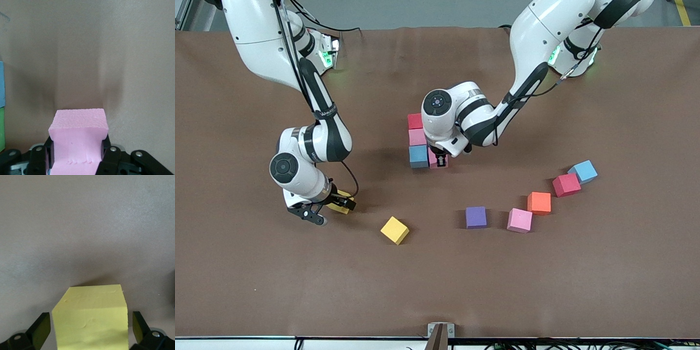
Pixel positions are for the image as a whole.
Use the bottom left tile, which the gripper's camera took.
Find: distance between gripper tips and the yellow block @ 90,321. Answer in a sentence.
From the fingertips, the distance to the yellow block @ 90,321 comes to 5.5 cm.
